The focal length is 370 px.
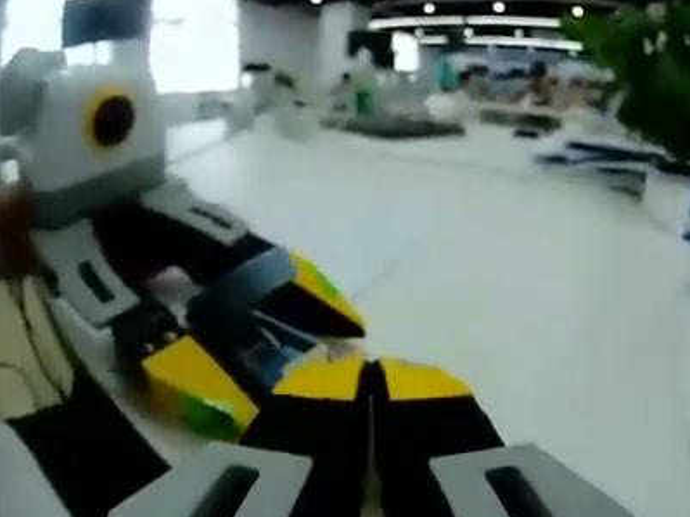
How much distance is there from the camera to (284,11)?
472.5cm

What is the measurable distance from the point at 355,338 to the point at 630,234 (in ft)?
0.865

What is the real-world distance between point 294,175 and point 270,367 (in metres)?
0.360

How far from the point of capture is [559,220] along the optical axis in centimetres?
29.2

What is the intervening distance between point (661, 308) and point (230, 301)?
224mm

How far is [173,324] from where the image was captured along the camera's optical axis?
0.371ft

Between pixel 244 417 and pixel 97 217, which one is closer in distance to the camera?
pixel 244 417

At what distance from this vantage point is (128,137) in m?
0.138

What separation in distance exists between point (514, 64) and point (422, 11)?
1584 millimetres

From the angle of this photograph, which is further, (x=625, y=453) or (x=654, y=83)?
(x=654, y=83)

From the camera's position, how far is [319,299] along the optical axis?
0.148 m

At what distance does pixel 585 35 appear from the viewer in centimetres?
32.6

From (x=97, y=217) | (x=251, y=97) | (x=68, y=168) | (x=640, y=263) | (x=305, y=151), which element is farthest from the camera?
(x=251, y=97)

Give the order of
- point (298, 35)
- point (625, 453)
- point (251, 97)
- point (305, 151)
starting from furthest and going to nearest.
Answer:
point (298, 35) > point (251, 97) > point (305, 151) > point (625, 453)

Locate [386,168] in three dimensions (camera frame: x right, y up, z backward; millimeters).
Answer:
(56, 120, -481)

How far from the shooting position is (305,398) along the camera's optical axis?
86mm

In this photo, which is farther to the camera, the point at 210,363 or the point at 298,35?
the point at 298,35

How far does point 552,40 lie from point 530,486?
232.90 inches

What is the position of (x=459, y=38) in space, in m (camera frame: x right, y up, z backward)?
(1.614, 3.050, -4.330)

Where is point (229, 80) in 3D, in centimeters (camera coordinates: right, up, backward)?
(-166.4, 242.3, -452.6)

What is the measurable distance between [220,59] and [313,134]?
463.4 centimetres

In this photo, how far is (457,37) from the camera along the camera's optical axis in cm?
433.8

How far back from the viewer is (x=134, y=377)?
13.3 cm
